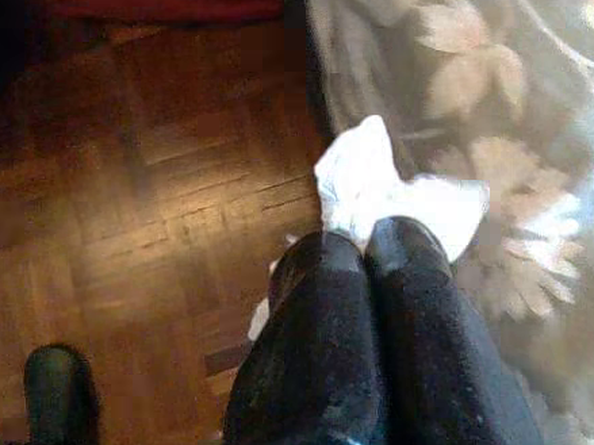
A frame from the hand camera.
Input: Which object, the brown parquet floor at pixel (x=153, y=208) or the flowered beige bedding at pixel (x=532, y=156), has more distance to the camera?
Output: The brown parquet floor.
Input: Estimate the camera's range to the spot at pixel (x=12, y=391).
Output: 65.9 cm.
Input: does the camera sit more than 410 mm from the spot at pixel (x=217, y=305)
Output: Yes.
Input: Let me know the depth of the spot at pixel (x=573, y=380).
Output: 29.7 cm.
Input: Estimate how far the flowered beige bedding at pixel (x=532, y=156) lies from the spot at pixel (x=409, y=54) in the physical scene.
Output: 9.3 cm.
